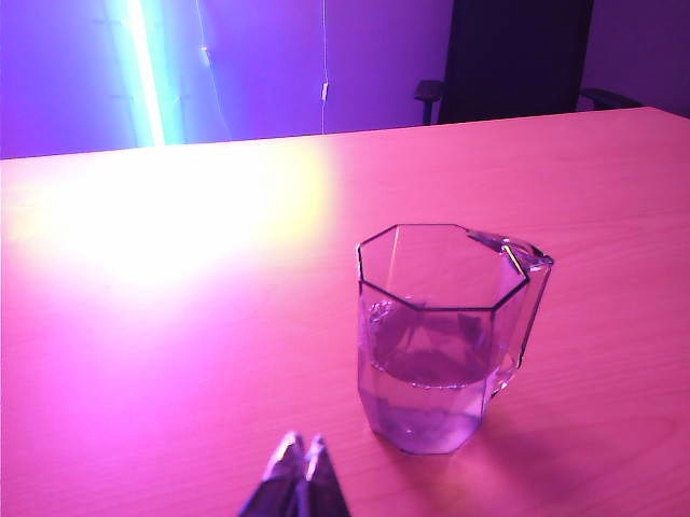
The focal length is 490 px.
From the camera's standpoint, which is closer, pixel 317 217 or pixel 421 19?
pixel 317 217

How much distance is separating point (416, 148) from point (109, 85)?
1.355 metres

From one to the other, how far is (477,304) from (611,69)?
2.179 m

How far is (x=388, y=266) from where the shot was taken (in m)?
0.269

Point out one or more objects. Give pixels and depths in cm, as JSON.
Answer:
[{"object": "mug", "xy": [438, 334], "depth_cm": 20.5}, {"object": "dark office chair", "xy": [518, 54], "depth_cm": 165.5}, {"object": "tabletop", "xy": [163, 269], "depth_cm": 41.1}]

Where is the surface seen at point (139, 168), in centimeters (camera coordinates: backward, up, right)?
(-60.5, 11.2, -26.4)

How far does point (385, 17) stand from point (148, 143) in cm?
96.3

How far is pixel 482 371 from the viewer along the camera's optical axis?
222 mm

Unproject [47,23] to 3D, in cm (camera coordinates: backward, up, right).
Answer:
(-147.8, 71.7, -92.6)

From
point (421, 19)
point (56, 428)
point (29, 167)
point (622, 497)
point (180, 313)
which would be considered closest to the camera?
point (622, 497)

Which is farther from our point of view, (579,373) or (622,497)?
(579,373)

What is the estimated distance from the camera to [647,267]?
425 millimetres

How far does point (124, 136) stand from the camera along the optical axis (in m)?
1.711

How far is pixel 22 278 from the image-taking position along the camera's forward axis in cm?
39.7

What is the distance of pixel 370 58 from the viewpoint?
1833mm

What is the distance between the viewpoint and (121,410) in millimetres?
283

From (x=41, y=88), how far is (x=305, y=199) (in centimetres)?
147.1

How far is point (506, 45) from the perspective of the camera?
5.416 feet
